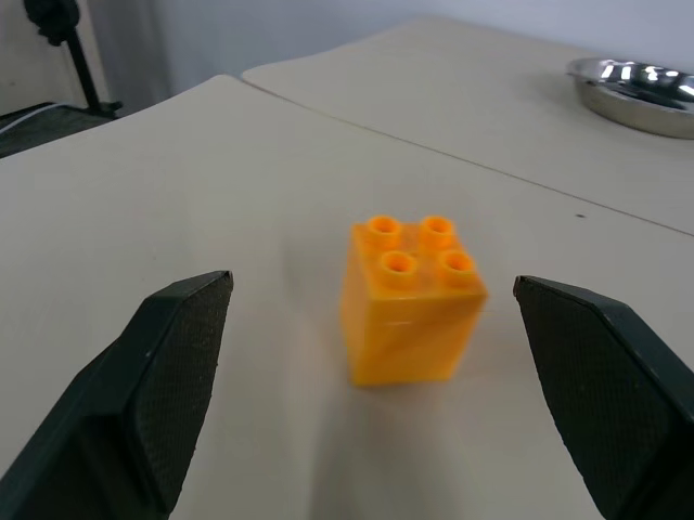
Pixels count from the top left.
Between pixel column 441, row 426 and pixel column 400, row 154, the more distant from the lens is pixel column 400, row 154.
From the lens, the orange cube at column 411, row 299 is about 12 cm away.
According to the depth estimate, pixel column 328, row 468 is 11 cm from the camera.
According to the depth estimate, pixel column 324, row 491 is 10 cm from the camera.
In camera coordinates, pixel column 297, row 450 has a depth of 11 cm.
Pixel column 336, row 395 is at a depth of 13 cm.
